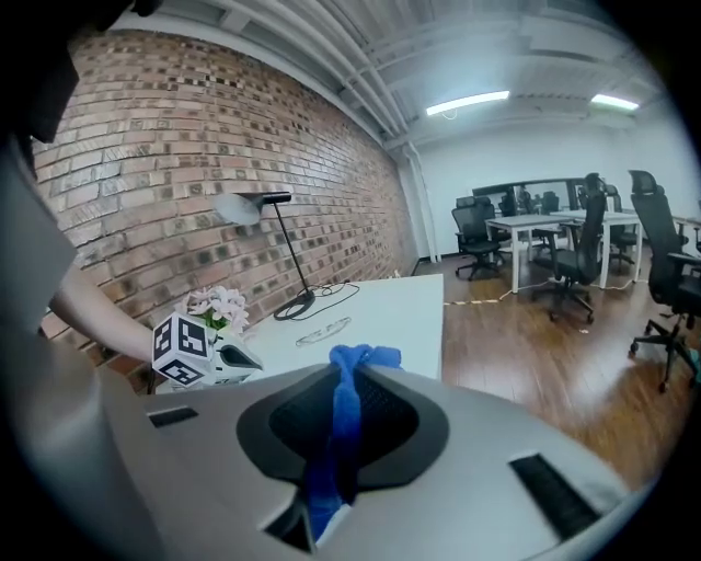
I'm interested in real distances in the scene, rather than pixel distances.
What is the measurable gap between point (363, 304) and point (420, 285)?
0.198 m

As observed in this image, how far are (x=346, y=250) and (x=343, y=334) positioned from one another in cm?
84.9

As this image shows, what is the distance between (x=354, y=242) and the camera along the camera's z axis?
1252 mm

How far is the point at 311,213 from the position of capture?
0.893 meters

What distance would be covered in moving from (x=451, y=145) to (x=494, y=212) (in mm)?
1513

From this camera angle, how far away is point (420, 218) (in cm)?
325.7

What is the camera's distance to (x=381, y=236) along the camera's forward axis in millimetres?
1777

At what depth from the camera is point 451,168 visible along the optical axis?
2.537 m

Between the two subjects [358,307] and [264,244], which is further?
[264,244]

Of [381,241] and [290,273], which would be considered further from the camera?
[381,241]

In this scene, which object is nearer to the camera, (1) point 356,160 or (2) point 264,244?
(2) point 264,244

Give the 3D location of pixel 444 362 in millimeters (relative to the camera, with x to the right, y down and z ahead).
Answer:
(680, 597, 1008)

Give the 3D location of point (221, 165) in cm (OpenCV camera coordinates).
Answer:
(-49.5, -43.9, 47.1)

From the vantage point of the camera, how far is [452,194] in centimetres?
271.8

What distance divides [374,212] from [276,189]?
3.876ft

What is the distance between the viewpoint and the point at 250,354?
29.1 centimetres

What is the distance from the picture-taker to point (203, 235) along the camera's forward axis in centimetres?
43.5
